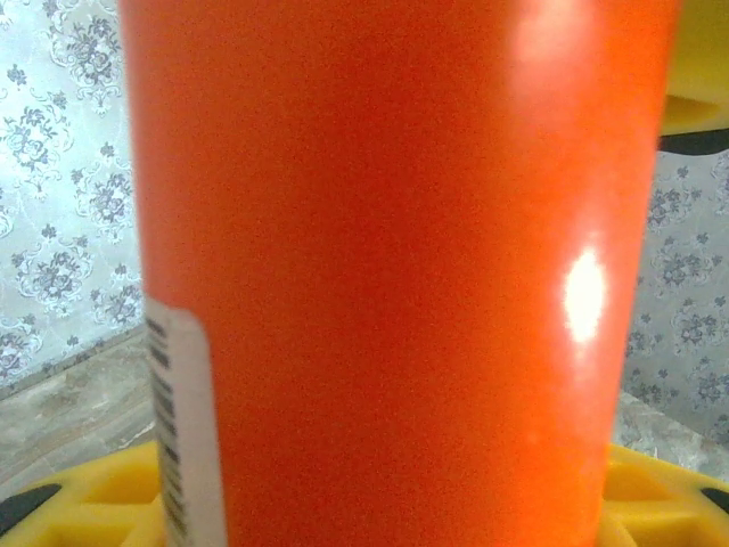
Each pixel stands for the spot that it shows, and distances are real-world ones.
The distance of the spot at pixel (x=666, y=390) from the spot at pixel (x=138, y=359) is about 27.4 inches.
Relative to the camera, the spot at pixel (x=95, y=309) sits at a depth of 18.2 inches.
The camera's distance to the spot at pixel (x=666, y=390) comes out to 25.0 inches.
Measured from the camera, the closer of the spot at pixel (x=138, y=359) and the spot at pixel (x=3, y=280) is the spot at pixel (x=3, y=280).
